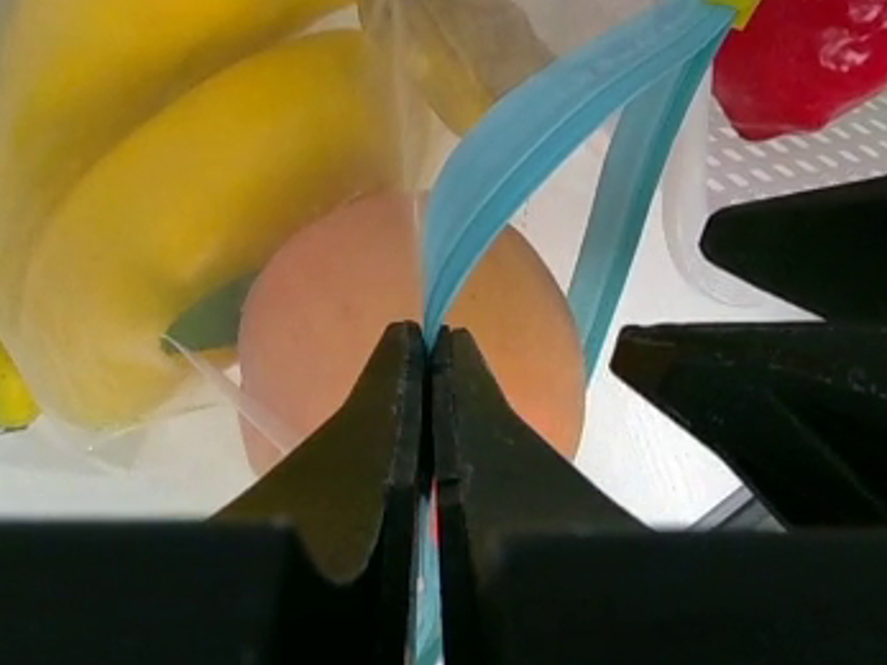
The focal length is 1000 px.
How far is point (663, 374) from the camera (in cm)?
18.8
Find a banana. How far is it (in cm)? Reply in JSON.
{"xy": [282, 134], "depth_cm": 20.3}
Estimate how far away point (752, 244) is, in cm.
21.8
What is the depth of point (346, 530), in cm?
7.4
